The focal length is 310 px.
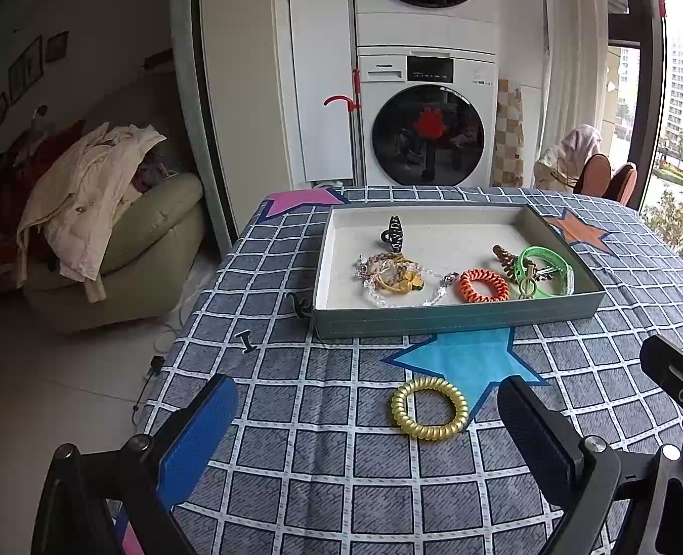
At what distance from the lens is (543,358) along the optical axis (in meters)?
0.223

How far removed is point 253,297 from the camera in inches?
13.22

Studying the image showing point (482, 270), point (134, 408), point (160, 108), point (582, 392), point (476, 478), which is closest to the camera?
point (476, 478)

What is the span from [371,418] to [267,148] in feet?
3.320

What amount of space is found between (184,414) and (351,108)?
110.9cm

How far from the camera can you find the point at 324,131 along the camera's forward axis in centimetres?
124.9

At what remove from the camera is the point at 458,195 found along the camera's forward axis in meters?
0.506

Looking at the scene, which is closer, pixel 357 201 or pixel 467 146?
pixel 357 201

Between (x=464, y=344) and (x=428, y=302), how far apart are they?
59 millimetres

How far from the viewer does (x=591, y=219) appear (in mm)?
421

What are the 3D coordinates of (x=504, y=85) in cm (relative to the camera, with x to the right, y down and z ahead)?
(71.0, -87.9, 106.9)

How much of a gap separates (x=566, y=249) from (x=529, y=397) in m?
0.317

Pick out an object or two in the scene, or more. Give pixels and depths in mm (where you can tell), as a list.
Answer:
- green bangle (546, 270)
- grey tray (454, 321): 253 mm
- sofa (125, 254): 829 mm
- yellow spiral hair tie (428, 415)
- brown spiral tie (506, 254)
- small black clip (300, 306): 312 mm

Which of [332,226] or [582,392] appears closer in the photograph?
[582,392]

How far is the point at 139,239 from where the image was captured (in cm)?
81.5

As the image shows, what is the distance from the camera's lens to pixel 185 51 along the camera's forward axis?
77.9 cm

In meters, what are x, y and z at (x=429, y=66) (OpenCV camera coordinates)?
(0.336, -0.860, 1.015)

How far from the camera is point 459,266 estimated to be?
1.100 ft
